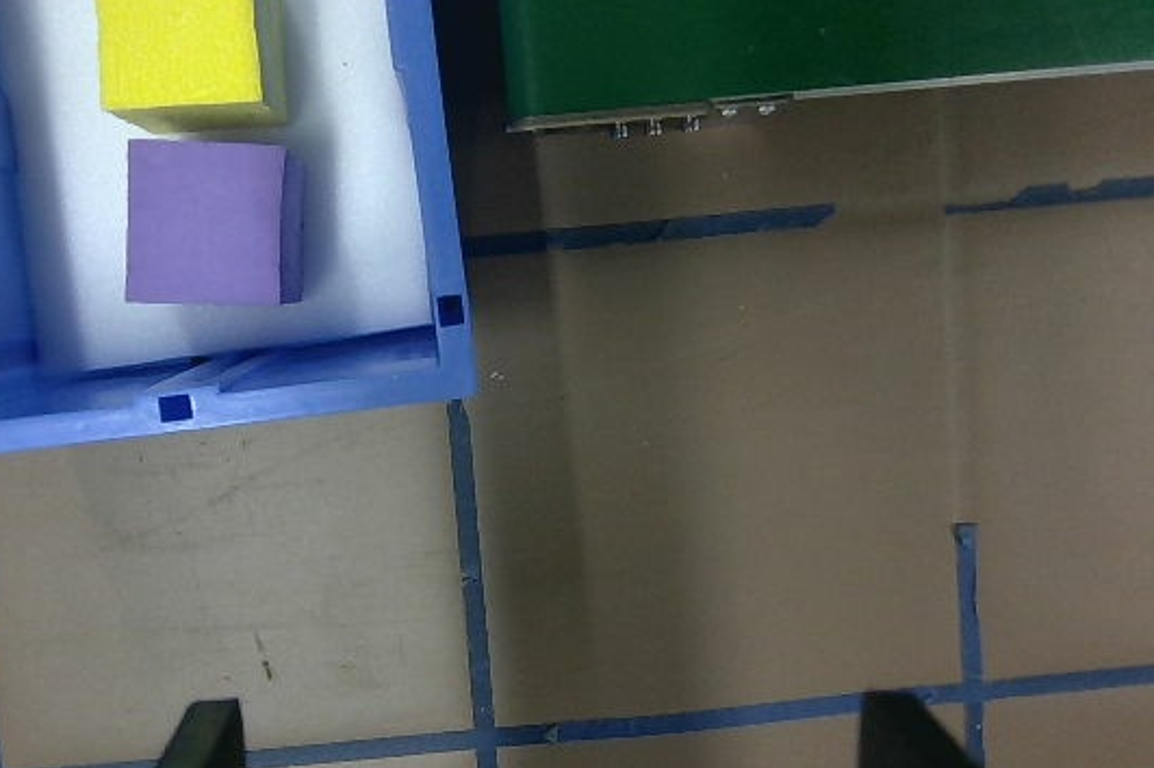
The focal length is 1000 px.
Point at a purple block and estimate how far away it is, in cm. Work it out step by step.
Position in the image: (211, 207)
Opposite edges: (213, 302), (216, 143)
Size in pixels = √((216 - 213)² + (302 - 143)²) = 159 px
Physical size ≈ 5.8 cm
Depth = focal length × physical size / size in pixels = 1000 × 5.8 / 159 = 36.5 cm
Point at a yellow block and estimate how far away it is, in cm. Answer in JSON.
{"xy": [187, 9], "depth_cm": 36.4}
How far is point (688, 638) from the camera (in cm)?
48.2
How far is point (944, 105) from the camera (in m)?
0.461
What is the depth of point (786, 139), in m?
0.462
